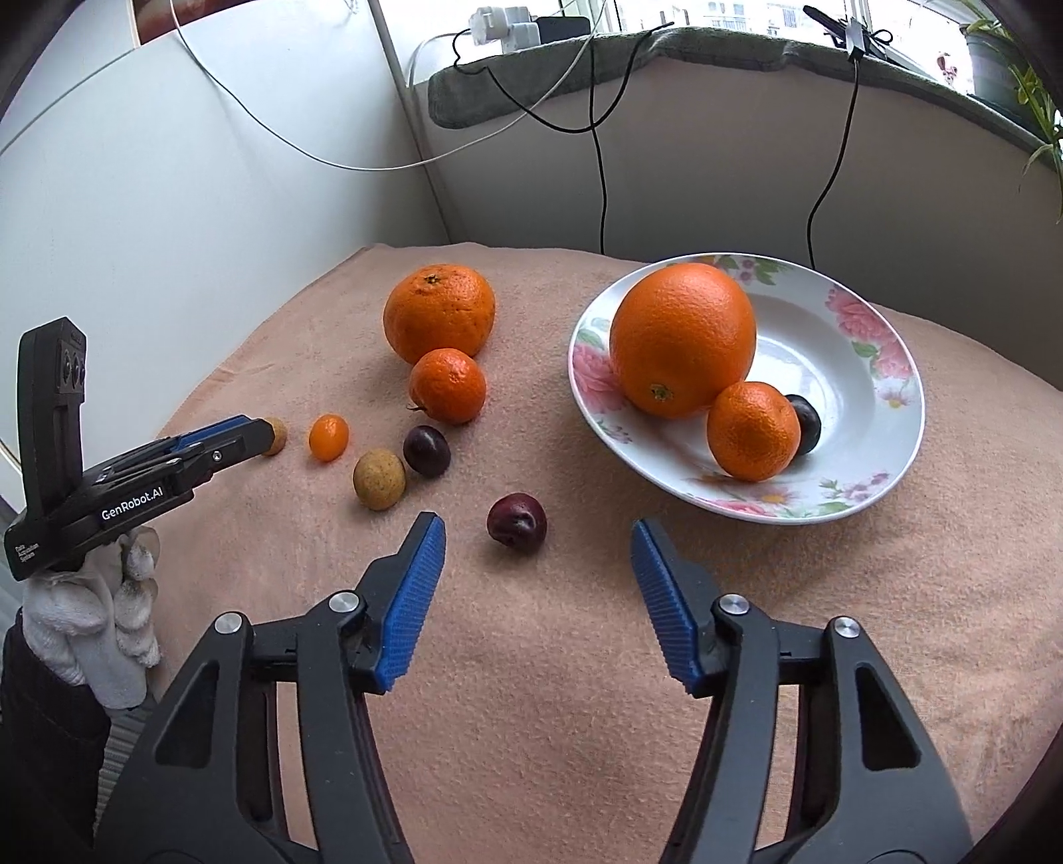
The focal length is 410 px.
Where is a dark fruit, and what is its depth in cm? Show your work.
Pixel: (518, 517)
Edges: (491, 507), (545, 533)
Span in pixels = √((545 − 491)² + (533 − 507)²) = 60 px
True span ≈ 2.4 cm
Depth = focal length × true span ÷ span in pixels = 410 × 2.4 ÷ 60 = 16.4 cm
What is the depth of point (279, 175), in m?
0.319
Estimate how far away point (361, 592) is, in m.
0.077
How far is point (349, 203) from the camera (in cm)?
41.2
